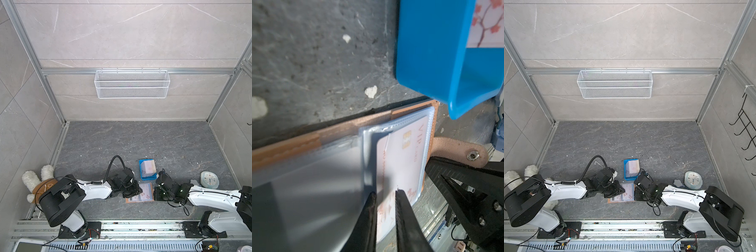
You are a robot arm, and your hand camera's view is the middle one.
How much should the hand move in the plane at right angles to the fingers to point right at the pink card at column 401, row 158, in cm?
1.1 cm to the right, 1.5 cm up
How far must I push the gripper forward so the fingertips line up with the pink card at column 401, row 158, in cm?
approx. 2.3 cm
